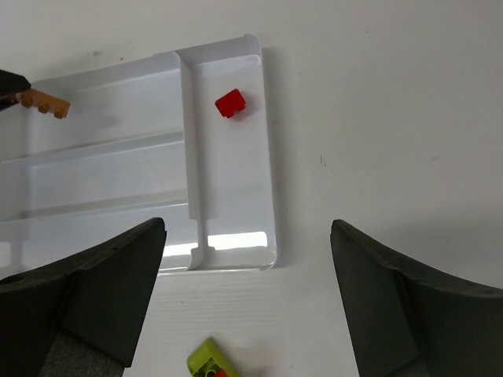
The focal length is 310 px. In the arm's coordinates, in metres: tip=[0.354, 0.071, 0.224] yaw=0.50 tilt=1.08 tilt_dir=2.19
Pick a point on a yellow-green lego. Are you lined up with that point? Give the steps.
Yellow-green lego: pixel (207, 360)
Spot straight below the gripper: (293, 237)
Offset right in the picture ≈ -0.092 m
Offset up in the picture ≈ -0.131 m
Picture right, in the arm's axes = (cos(yaw), sin(yaw)) = (cos(0.50), sin(0.50)) = (0.878, 0.479)
Picture up, in the arm's axes = (-sin(yaw), cos(yaw)) = (-0.479, 0.878)
Move = offset right · picture right + offset up · picture up = -0.092 · (0.878, 0.479) + (-0.131) · (-0.479, 0.878) = (-0.018, -0.159) m
Target = tip + move = (0.354, 0.071) + (-0.018, -0.159) = (0.336, -0.088) m
Length of the move = √((-0.018)² + (-0.159)²) = 0.160 m
Lined up (within 0.02 m)? 0.160 ≥ 0.02, so no
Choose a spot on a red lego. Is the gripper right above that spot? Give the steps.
Red lego: pixel (233, 102)
Spot straight below the gripper: (293, 237)
Offset right in the picture ≈ -0.063 m
Offset up in the picture ≈ 0.152 m
Picture right, in the arm's axes = (cos(yaw), sin(yaw)) = (cos(0.50), sin(0.50)) = (0.878, 0.479)
Picture up, in the arm's axes = (-sin(yaw), cos(yaw)) = (-0.479, 0.878)
Move = offset right · picture right + offset up · picture up = -0.063 · (0.878, 0.479) + 0.152 · (-0.479, 0.878) = (-0.128, 0.103) m
Target = tip + move = (0.354, 0.071) + (-0.128, 0.103) = (0.226, 0.174) m
Length of the move = √((-0.128)² + 0.103²) = 0.164 m
Lined up (within 0.02 m)? 0.164 ≥ 0.02, so no
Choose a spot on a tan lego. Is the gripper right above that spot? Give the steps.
Tan lego: pixel (48, 104)
Spot straight below the gripper: (293, 237)
Offset right in the picture ≈ -0.263 m
Offset up in the picture ≈ 0.145 m
Picture right, in the arm's axes = (cos(yaw), sin(yaw)) = (cos(0.50), sin(0.50)) = (0.878, 0.479)
Picture up, in the arm's axes = (-sin(yaw), cos(yaw)) = (-0.479, 0.878)
Move = offset right · picture right + offset up · picture up = -0.263 · (0.878, 0.479) + 0.145 · (-0.479, 0.878) = (-0.300, 0.001) m
Target = tip + move = (0.354, 0.071) + (-0.300, 0.001) = (0.054, 0.072) m
Length of the move = √((-0.300)² + 0.001²) = 0.300 m
Lined up (within 0.02 m)? 0.300 ≥ 0.02, so no
